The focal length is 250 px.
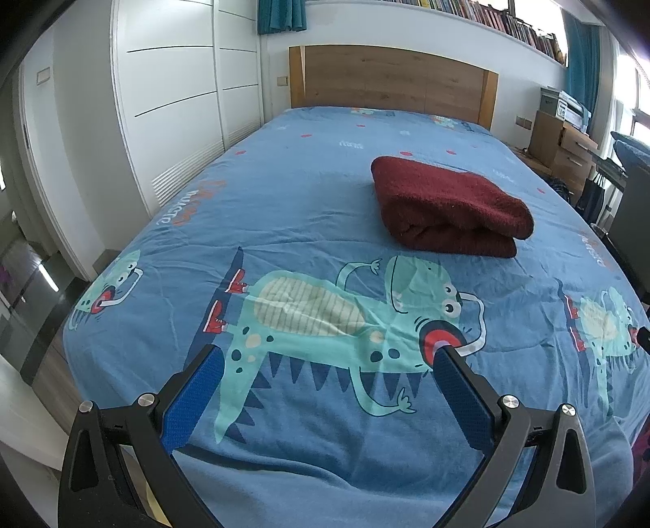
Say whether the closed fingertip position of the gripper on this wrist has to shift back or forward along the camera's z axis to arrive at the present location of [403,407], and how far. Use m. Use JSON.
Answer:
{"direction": "forward", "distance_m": 0.042}

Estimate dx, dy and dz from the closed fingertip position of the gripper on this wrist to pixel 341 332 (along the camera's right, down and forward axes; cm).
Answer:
(1.3, 1.9, 9.4)

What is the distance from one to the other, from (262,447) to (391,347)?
0.14m

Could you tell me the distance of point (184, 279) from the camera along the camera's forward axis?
270 millimetres

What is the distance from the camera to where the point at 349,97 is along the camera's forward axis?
4.759 feet

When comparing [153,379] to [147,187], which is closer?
[153,379]

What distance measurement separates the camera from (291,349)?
21.1 centimetres

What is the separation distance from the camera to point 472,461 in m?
0.13

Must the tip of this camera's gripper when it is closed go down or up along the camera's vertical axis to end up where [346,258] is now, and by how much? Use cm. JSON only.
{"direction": "up", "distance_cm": 5.2}

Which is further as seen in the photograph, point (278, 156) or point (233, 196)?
point (278, 156)

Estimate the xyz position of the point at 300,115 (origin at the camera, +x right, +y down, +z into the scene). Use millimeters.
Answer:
(-125, -752, 1020)

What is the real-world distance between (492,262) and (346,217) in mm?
218

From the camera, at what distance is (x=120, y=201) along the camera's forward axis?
633 millimetres

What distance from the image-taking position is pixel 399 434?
0.518 feet

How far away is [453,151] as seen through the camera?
2.174 ft

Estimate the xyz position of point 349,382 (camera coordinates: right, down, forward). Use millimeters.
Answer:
(19, 88, 191)

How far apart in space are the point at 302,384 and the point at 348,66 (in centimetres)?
186.9

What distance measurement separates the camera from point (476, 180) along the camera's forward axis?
341mm

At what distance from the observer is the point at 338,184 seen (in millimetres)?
440

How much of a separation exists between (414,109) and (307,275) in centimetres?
173.1

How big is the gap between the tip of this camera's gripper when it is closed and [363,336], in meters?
0.10

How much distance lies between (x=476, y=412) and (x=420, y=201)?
0.26m

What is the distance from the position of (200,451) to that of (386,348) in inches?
7.24

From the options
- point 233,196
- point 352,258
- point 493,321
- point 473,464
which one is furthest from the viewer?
point 233,196

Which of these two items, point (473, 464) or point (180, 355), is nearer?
point (473, 464)

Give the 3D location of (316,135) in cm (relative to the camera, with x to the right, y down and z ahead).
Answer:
(-3.3, -43.9, 70.9)

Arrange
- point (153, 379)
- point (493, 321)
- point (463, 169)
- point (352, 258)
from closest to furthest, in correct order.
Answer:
point (153, 379)
point (493, 321)
point (352, 258)
point (463, 169)
